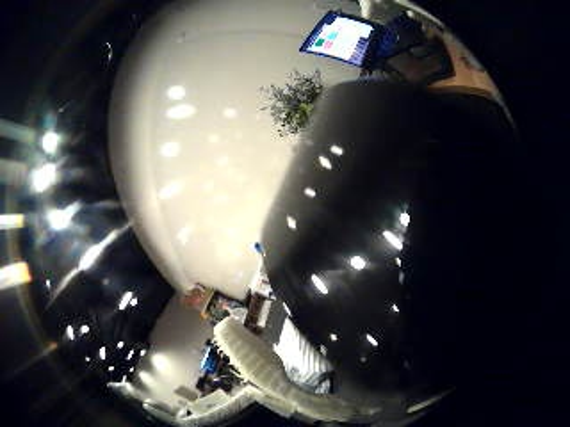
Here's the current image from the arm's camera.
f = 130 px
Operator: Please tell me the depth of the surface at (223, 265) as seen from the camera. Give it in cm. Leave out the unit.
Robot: 133.2
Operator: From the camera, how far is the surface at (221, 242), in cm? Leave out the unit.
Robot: 114.4
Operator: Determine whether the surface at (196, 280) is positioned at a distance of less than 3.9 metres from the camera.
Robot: Yes
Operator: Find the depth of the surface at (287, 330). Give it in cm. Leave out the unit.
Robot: 27.0
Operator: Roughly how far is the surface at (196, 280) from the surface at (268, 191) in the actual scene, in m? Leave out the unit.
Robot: 2.328
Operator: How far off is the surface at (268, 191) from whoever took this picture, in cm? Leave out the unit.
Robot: 76.4
